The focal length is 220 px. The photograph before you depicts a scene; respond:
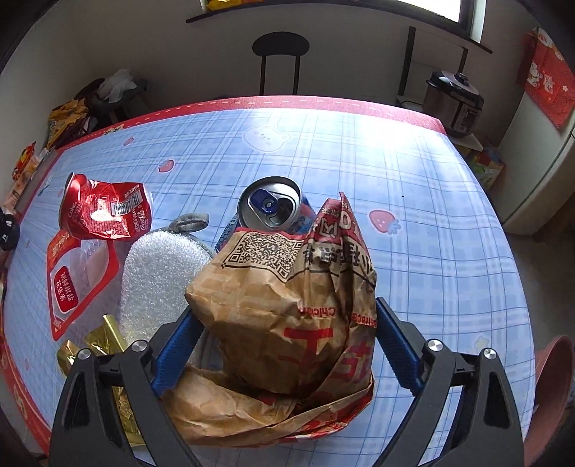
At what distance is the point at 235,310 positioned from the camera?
85mm

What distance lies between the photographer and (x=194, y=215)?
15.1cm

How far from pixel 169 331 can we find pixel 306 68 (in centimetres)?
119.4

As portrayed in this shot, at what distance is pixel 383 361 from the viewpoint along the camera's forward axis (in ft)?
0.43

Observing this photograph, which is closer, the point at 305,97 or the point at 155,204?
the point at 155,204

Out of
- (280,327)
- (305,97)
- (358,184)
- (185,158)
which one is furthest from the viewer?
(305,97)

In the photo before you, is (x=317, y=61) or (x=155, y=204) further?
(x=317, y=61)

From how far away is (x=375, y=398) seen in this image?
0.12 m

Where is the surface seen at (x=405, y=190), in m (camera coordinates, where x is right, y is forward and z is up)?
(0.122, 0.200, 0.050)

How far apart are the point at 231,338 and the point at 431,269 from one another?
0.539 feet

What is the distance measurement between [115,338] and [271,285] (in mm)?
125

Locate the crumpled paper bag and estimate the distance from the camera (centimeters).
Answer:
[288, 316], 8.2 centimeters

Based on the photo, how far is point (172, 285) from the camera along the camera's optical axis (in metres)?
0.13

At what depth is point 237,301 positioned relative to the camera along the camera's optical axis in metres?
0.09

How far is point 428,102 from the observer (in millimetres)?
693

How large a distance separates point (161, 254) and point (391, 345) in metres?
0.15

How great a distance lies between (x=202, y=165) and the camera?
24.5cm

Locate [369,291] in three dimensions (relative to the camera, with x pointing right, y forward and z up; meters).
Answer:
(0.038, 0.093, -0.024)
